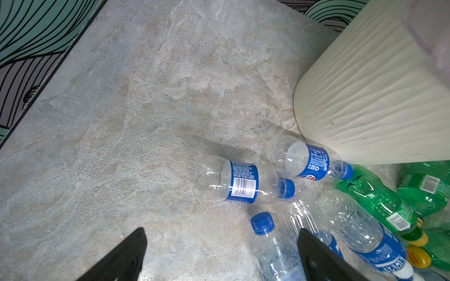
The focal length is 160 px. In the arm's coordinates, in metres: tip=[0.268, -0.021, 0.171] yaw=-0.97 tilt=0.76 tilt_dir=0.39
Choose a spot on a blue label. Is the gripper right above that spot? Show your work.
Blue label: pixel (314, 172)
Going straight down, the gripper lands at: (199, 209)
Error right in the picture: about 0.180 m
Error up in the picture: about 0.052 m
Picture right, in the arm's axes = (cos(yaw), sin(yaw)) = (cos(-0.97), sin(-0.97)) = (0.565, -0.825)
Picture up, in the arm's axes = (-sin(yaw), cos(yaw)) = (0.825, 0.565)
Move = error right * picture right + error up * picture up = 0.180 * (0.565, -0.825) + 0.052 * (0.825, 0.565) = (0.145, -0.119) m
Target = tip + move = (0.268, -0.021) + (0.145, -0.119) = (0.413, -0.140) m
Distance to move = sqrt(0.145^2 + (-0.119)^2) = 0.188 m
Lined up (within 0.02 m)? 0.188 >= 0.02, so no
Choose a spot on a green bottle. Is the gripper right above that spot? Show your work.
Green bottle: pixel (382, 202)
Going straight down, the gripper lands at: (199, 209)
Error right in the picture: about 0.296 m
Error up in the picture: about 0.007 m
Picture right, in the arm's axes = (cos(yaw), sin(yaw)) = (cos(-0.97), sin(-0.97)) = (0.565, -0.825)
Picture up, in the arm's axes = (-sin(yaw), cos(yaw)) = (0.825, 0.565)
Move = error right * picture right + error up * picture up = 0.296 * (0.565, -0.825) + 0.007 * (0.825, 0.565) = (0.173, -0.240) m
Target = tip + move = (0.268, -0.021) + (0.173, -0.240) = (0.441, -0.261) m
Distance to move = sqrt(0.173^2 + (-0.240)^2) = 0.296 m
Lined up (within 0.02 m)? 0.296 >= 0.02, so no
